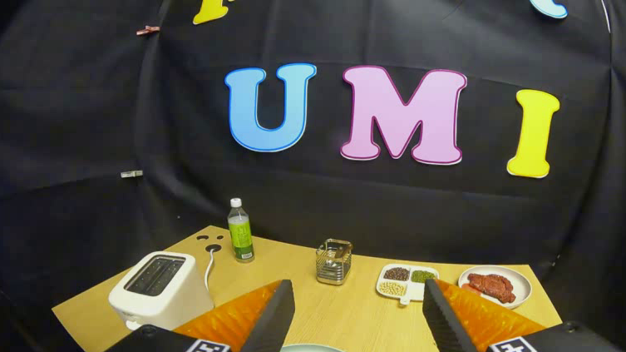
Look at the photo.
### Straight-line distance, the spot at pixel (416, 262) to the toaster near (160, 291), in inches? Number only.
26.2

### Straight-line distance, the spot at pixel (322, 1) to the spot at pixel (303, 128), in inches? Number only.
20.0

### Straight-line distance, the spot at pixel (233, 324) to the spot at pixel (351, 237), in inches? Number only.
30.8

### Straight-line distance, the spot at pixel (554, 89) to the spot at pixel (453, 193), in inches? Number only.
20.2

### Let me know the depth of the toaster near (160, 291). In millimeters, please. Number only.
364

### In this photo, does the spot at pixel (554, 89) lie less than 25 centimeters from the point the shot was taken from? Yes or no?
no

